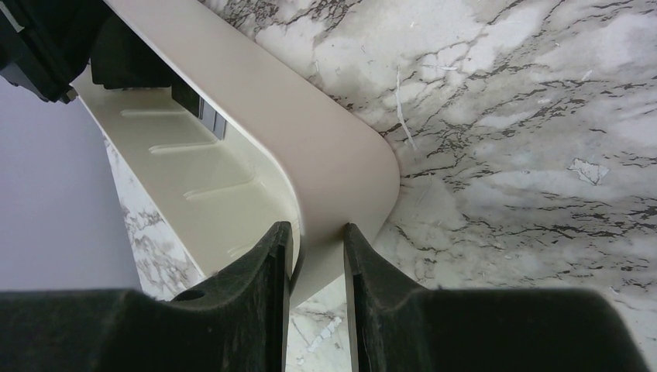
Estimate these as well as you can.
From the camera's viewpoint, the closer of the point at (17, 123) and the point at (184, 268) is the point at (184, 268).
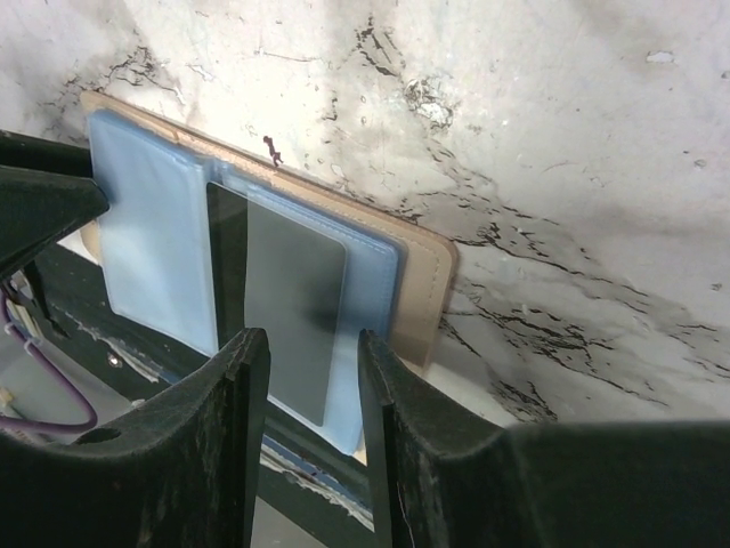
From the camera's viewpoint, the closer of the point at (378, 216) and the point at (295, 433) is the point at (378, 216).
